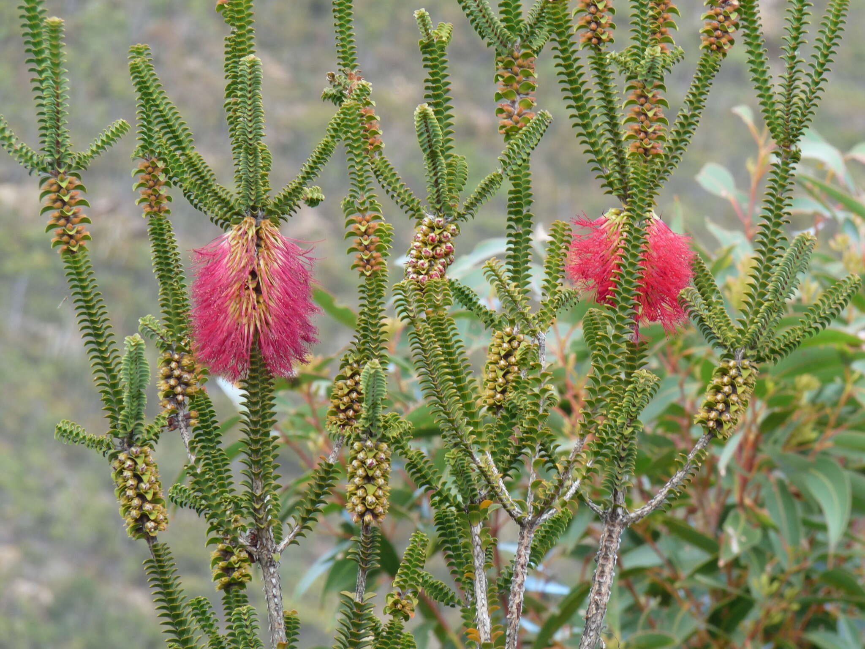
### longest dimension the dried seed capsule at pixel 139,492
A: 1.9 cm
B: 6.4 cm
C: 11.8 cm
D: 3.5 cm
D

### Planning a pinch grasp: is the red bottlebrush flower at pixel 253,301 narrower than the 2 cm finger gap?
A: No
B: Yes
A

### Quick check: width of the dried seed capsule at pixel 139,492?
1.7 cm

